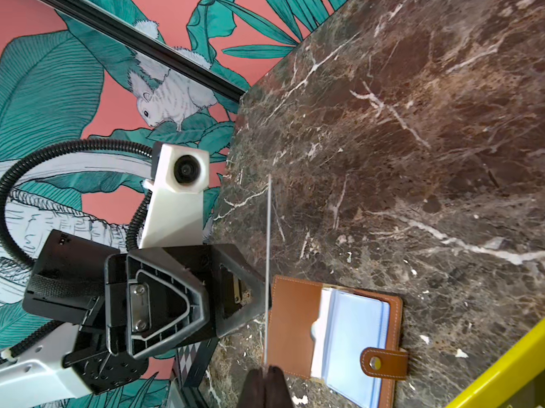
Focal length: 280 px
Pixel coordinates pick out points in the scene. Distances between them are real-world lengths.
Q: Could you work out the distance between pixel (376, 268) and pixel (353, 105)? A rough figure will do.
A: 22 cm
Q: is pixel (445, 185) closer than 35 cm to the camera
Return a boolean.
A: True
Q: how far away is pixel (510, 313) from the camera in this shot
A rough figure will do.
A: 20 cm
